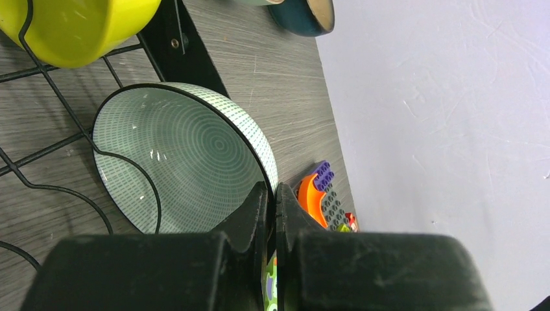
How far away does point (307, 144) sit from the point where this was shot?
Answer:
about 17.4 inches
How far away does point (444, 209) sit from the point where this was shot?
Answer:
about 20.7 inches
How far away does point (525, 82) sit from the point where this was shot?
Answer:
about 17.0 inches
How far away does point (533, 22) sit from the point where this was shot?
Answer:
about 16.3 inches
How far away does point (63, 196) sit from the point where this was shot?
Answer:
about 6.2 inches
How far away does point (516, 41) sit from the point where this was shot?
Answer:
about 16.8 inches
